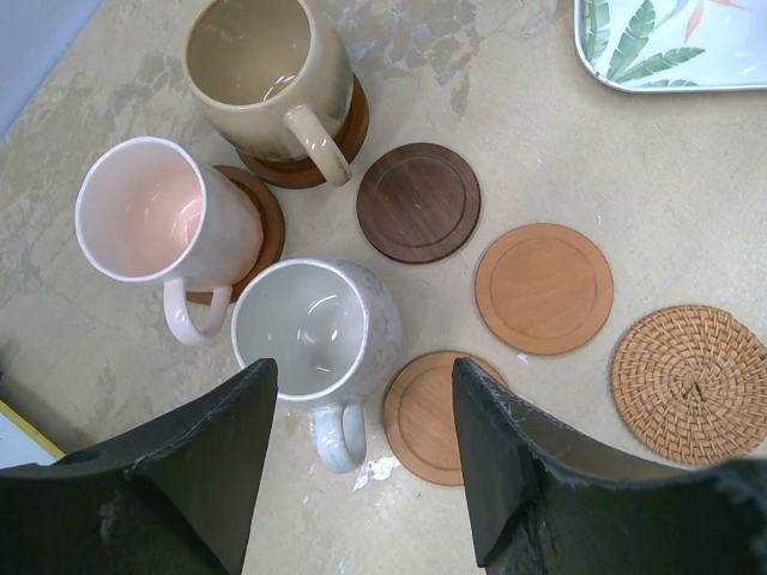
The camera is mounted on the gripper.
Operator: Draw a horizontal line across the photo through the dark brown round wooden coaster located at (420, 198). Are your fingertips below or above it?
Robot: Below.
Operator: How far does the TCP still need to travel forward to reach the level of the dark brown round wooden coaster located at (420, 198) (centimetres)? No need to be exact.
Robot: Roughly 19cm.
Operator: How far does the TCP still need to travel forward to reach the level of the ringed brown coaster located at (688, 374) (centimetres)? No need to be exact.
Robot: Roughly 8cm.
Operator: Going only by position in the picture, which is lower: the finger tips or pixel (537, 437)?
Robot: Pixel (537, 437).
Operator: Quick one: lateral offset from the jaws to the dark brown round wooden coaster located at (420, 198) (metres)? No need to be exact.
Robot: 0.03m to the right.
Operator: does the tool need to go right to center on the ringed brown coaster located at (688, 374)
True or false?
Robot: True.
